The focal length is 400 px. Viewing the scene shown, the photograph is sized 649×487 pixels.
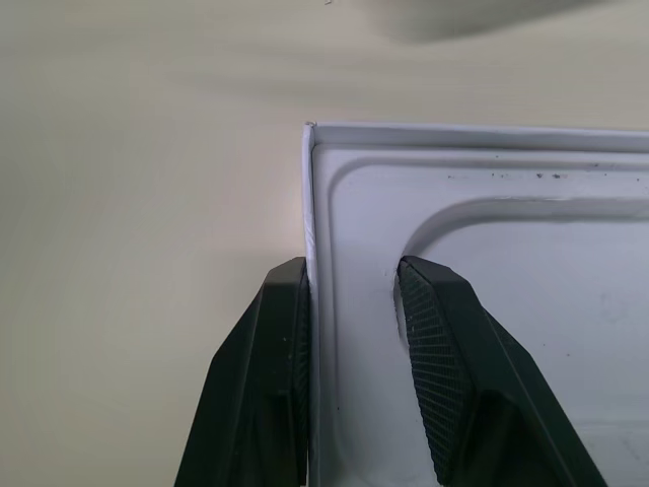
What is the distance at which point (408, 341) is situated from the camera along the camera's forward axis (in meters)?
0.09

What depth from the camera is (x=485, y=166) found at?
109mm

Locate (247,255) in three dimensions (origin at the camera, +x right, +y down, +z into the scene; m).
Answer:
(-0.018, 0.003, 0.102)

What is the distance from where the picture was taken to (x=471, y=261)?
4.33 inches

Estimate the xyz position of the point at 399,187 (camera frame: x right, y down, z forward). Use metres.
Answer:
(0.021, -0.015, 0.106)

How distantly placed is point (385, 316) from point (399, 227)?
23mm

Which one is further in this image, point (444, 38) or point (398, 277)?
point (444, 38)

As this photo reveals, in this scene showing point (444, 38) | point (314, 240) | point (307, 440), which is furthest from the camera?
point (444, 38)

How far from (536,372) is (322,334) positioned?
0.143 ft

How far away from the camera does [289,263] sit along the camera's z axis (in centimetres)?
9.2

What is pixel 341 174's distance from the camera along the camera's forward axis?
0.345 ft

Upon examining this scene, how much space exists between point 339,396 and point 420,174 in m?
0.06

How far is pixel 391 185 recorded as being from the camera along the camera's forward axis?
4.17 inches

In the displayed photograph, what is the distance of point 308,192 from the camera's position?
102 mm

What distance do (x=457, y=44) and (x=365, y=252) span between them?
0.325ft

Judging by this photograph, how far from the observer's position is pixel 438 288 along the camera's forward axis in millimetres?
75

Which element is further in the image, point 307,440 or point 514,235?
point 514,235

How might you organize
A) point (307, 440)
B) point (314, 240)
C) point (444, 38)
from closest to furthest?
point (307, 440) → point (314, 240) → point (444, 38)

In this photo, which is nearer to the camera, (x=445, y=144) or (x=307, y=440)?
(x=307, y=440)

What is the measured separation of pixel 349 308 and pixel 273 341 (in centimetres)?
3.1

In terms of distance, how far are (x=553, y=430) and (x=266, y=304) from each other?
4.8 centimetres

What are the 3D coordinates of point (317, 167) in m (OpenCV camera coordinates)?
(0.000, -0.020, 0.105)

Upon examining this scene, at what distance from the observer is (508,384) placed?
0.197 feet
